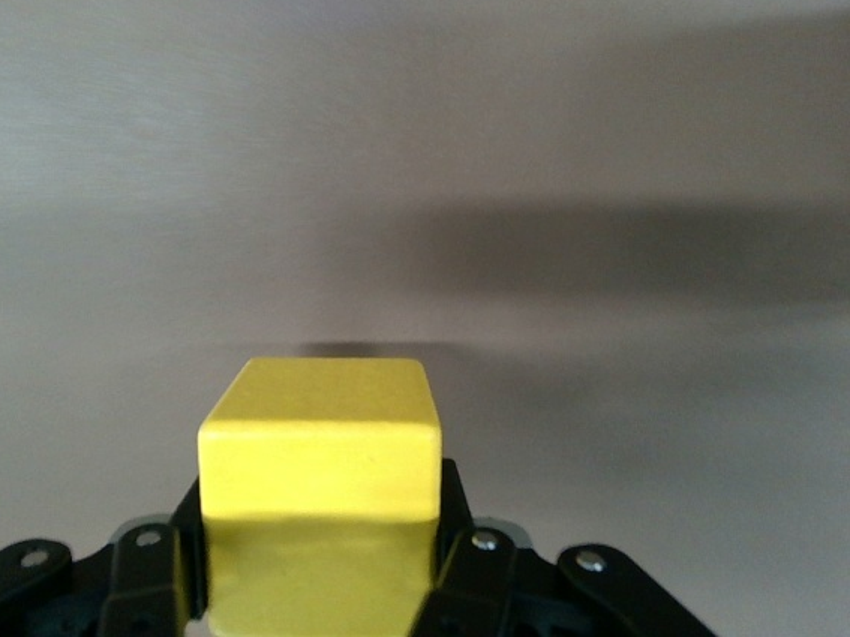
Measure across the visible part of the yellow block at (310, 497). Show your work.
Physical size ≈ 5.1 cm
Edge pixels: (201, 497), (438, 497)
Apparent size = 438 - 201 = 237 px
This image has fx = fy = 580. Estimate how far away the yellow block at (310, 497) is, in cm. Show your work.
Distance from the camera = focal length * physical size / apparent size = 580 * 5.1 / 237 = 12.5 cm
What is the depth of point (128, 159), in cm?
18.9
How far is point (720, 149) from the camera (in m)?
0.191
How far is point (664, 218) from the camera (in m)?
0.194
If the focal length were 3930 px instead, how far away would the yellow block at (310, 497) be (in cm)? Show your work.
Distance from the camera = focal length * physical size / apparent size = 3930 * 5.1 / 237 = 84.6 cm
